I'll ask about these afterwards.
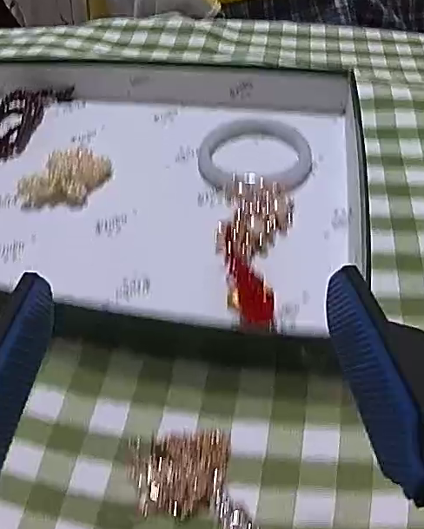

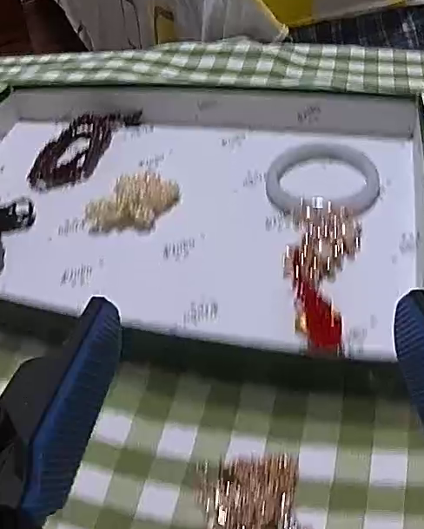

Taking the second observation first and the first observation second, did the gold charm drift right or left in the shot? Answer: Left.
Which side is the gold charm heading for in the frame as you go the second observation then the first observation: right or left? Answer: Left.
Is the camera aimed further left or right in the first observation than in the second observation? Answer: Right.
